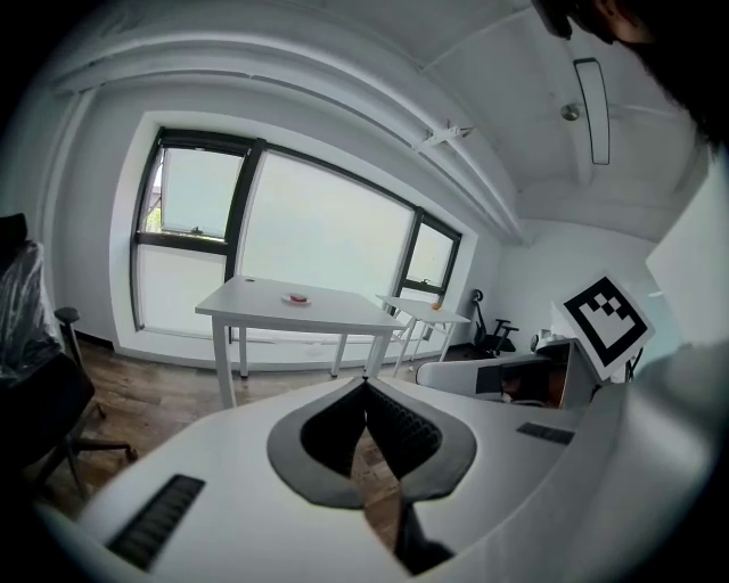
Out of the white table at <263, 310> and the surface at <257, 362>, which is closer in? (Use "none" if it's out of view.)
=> The white table at <263, 310> is closer.
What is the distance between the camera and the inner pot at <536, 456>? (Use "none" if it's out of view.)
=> none
